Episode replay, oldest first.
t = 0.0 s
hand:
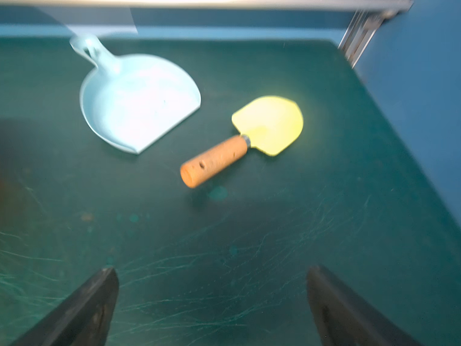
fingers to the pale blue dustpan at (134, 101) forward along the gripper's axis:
226 millimetres
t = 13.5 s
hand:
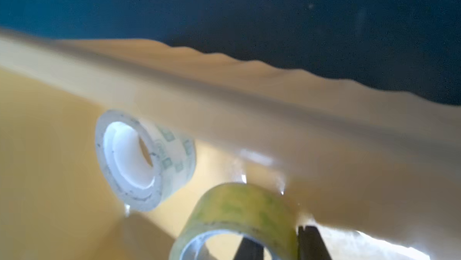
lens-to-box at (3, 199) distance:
101 millimetres
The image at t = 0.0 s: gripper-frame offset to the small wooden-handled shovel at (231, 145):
Right 27 millimetres, up 8 millimetres, forward 158 millimetres
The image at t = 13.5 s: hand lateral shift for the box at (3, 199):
Left 105 millimetres
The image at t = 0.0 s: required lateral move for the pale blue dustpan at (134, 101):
Left
